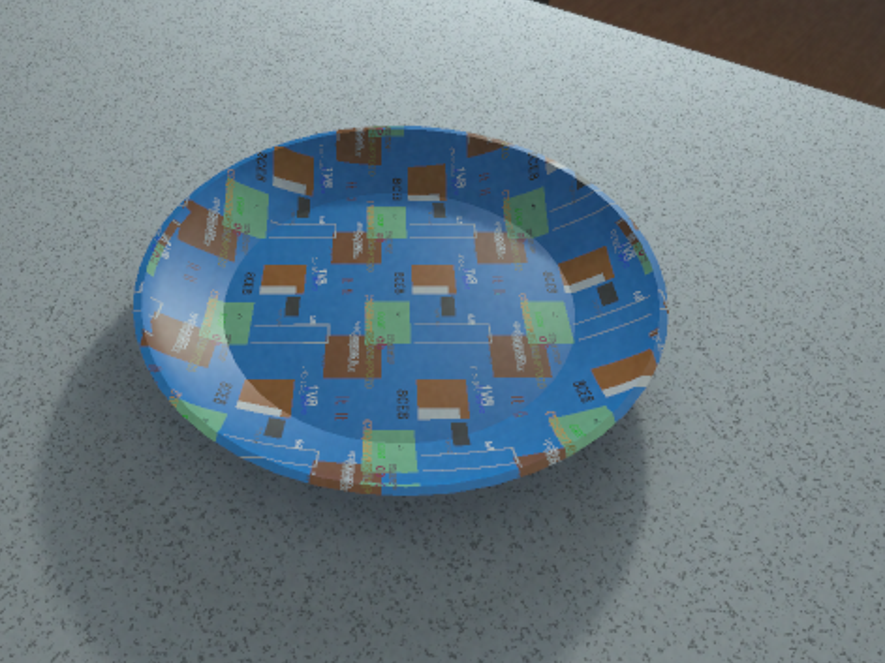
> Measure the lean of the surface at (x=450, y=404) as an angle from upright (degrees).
90
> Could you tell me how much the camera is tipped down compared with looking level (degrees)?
47
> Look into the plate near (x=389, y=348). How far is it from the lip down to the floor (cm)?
1.9
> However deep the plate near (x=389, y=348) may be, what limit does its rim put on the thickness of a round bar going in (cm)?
20.5
